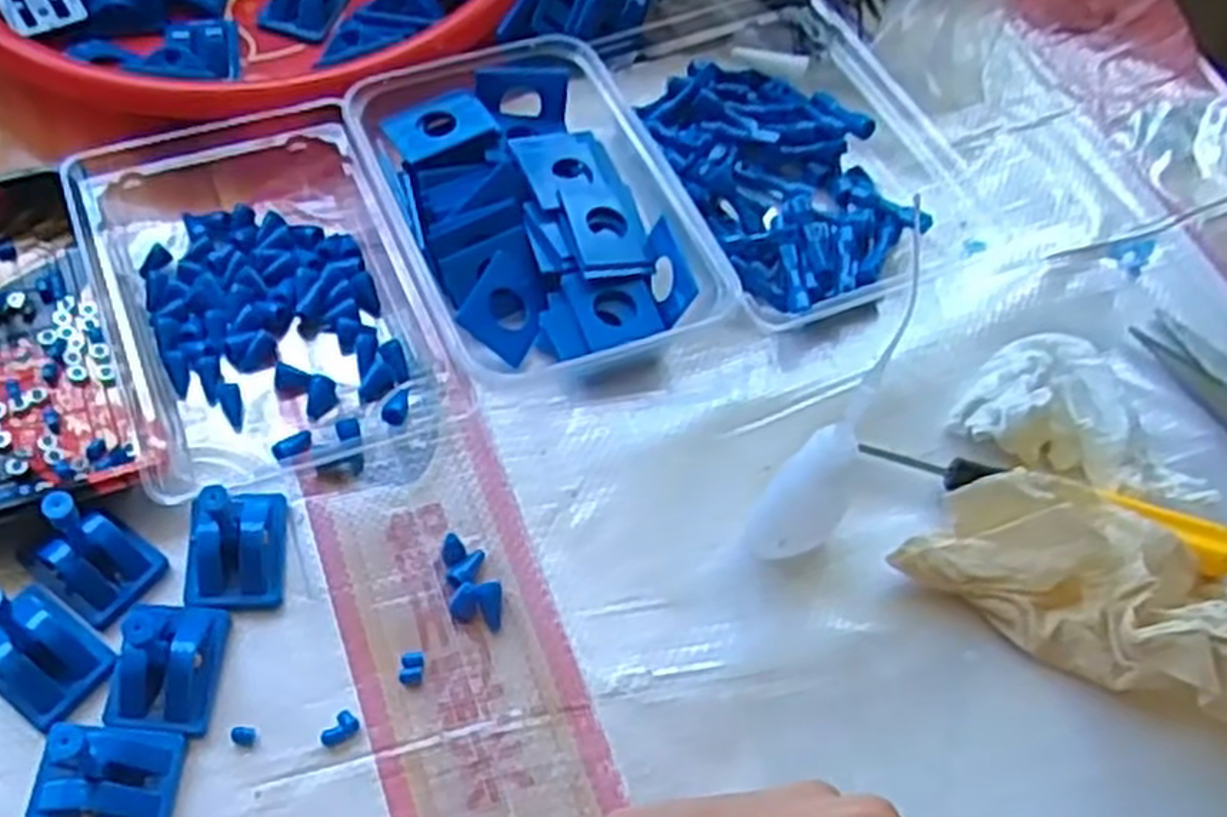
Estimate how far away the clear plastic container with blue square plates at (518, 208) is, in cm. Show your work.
Opposite edges: (458, 57), (616, 369)
Real size ≈ 14.5 cm
Apparent size = sqrt((616 - 458)^2 + (369 - 57)^2) = 350 px
Focal length ≈ 1060 px
Distance = focal length * real size / apparent size = 1060 * 14.5 / 350 = 43.9 cm
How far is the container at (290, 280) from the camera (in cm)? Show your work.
Opposite edges: (295, 110), (399, 486)
Real size ≈ 15.5 cm
Apparent size = sqrt((399 - 295)^2 + (486 - 110)^2) = 390 px
Distance = focal length * real size / apparent size = 1060 * 15.5 / 390 = 42.1 cm
